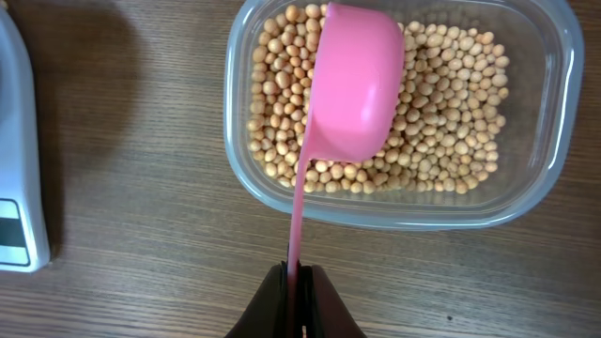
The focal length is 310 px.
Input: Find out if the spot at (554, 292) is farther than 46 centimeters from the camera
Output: no
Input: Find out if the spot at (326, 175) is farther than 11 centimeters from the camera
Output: yes
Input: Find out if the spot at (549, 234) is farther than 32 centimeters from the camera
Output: no
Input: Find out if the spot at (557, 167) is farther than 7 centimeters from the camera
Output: yes
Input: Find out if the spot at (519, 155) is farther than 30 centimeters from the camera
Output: no
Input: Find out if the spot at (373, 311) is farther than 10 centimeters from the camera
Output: yes
